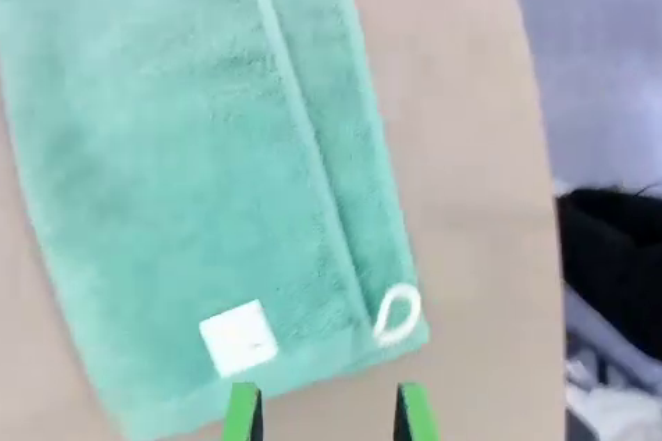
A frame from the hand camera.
**Question:** Determine whether the small label at (237, 335) is wider than 2cm. Return a boolean.
**Answer:** true

**Question:** please estimate depth for the mint green towel at (194, 117)
**Answer:** ~24.3cm

